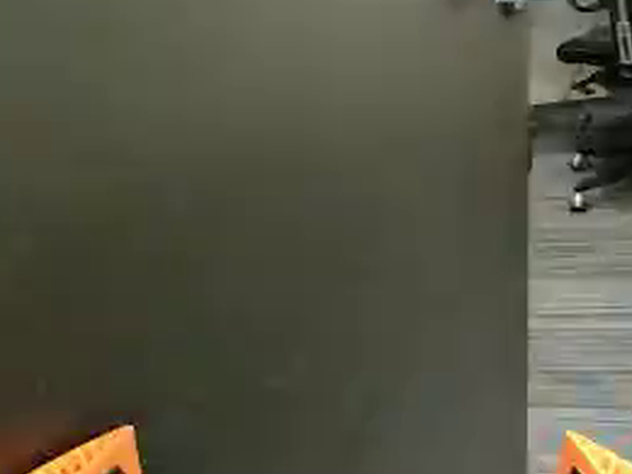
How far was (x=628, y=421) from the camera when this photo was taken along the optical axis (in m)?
1.244

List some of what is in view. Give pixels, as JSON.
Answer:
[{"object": "door", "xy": [15, 76]}]

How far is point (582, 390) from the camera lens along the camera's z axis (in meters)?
1.356

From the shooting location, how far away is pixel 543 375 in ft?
4.671

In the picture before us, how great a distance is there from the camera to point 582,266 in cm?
182.3

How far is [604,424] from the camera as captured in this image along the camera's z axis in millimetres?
1251

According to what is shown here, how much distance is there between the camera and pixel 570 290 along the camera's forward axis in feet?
5.651
